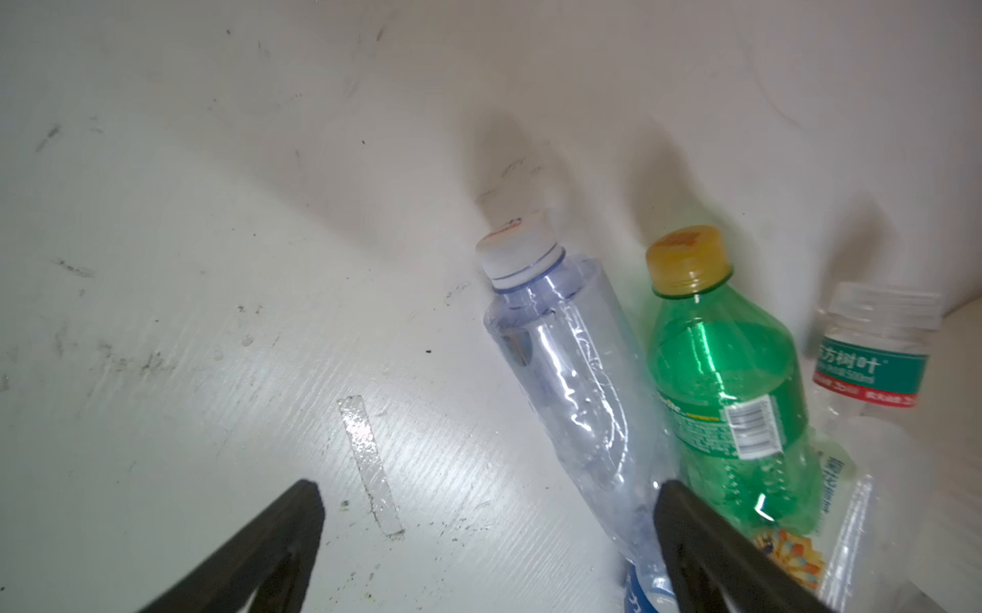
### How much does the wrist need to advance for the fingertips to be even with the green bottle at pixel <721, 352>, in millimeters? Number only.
62

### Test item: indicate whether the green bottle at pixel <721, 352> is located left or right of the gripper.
right

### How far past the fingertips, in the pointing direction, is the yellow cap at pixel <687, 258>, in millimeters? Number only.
72

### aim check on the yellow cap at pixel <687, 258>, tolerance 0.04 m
No

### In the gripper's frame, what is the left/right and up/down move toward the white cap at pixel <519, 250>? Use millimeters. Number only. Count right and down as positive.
+13, -48

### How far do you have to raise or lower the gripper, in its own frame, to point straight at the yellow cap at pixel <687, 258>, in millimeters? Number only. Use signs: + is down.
-41

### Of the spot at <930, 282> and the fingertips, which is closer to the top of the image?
The spot at <930, 282>

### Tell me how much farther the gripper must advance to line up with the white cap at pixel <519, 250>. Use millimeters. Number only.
61

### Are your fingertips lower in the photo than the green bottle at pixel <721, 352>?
Yes

